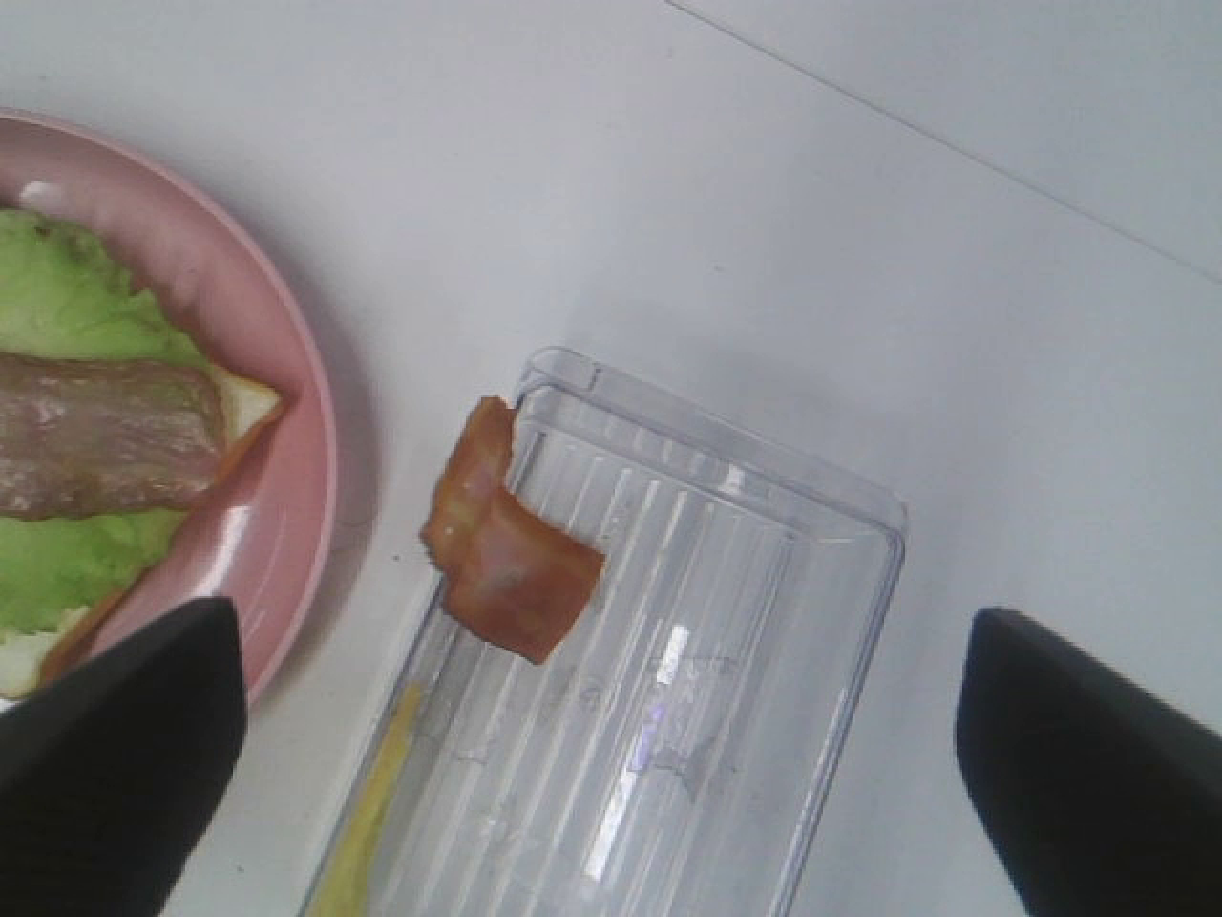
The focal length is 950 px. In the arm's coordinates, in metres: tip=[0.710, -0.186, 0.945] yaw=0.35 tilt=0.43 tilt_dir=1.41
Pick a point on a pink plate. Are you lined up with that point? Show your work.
Pink plate: pixel (252, 545)
Where the gripper would land: (486, 540)
Gap right in the image ≈ -0.065 m
Gap up in the image ≈ -0.007 m
Image right, in the arm's axes = (cos(yaw), sin(yaw)) = (cos(0.35), sin(0.35)) = (0.939, 0.343)
Image up, in the arm's axes = (-sin(yaw), cos(yaw)) = (-0.343, 0.939)
Move = gap right · image right + gap up · image up = -0.065 · (0.939, 0.343) + (-0.007) · (-0.343, 0.939) = (-0.059, -0.029) m
Target = tip + move = (0.710, -0.186) + (-0.059, -0.029) = (0.651, -0.215) m
Length of the move = √((-0.059)² + (-0.029)²) = 0.066 m
Lined up (within 0.02 m)? 0.066 ≥ 0.02, so no
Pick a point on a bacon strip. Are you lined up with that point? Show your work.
Bacon strip: pixel (100, 434)
Where the gripper would land: (486, 540)
Gap right in the image ≈ -0.102 m
Gap up in the image ≈ 0.028 m
Image right, in the arm's axes = (cos(yaw), sin(yaw)) = (cos(0.35), sin(0.35)) = (0.939, 0.343)
Image up, in the arm's axes = (-sin(yaw), cos(yaw)) = (-0.343, 0.939)
Move = gap right · image right + gap up · image up = -0.102 · (0.939, 0.343) + 0.028 · (-0.343, 0.939) = (-0.105, -0.009) m
Target = tip + move = (0.710, -0.186) + (-0.105, -0.009) = (0.605, -0.195) m
Length of the move = √((-0.105)² + (-0.009)²) = 0.105 m
Lined up (within 0.02 m)? 0.105 ≥ 0.02, so no
